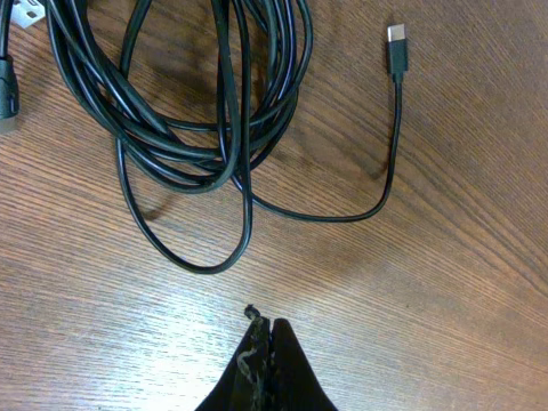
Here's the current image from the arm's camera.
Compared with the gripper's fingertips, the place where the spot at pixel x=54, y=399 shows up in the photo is lower.
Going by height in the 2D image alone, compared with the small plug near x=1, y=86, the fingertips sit lower.
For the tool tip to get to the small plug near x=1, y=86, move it 9.2 cm left, 5.4 cm up and 5.8 cm forward.
